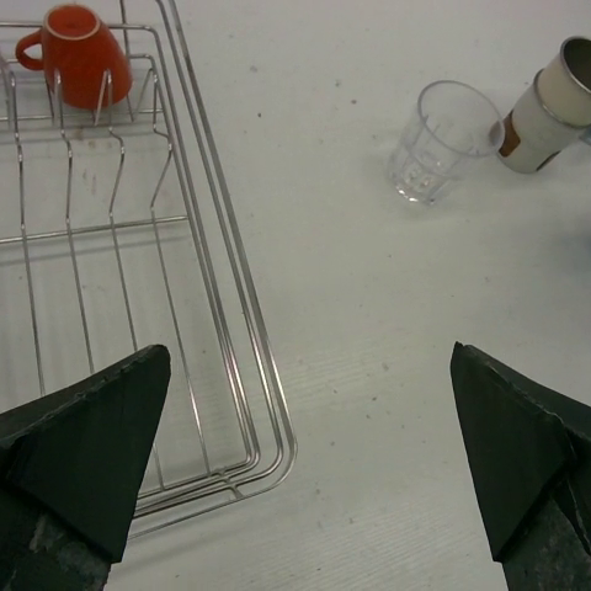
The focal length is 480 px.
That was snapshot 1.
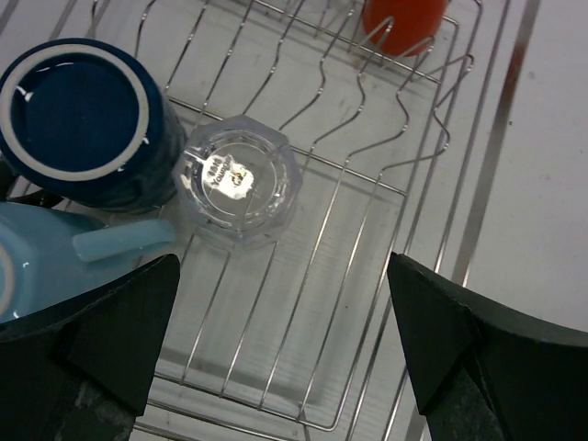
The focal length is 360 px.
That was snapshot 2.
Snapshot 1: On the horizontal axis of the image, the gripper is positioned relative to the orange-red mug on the right.
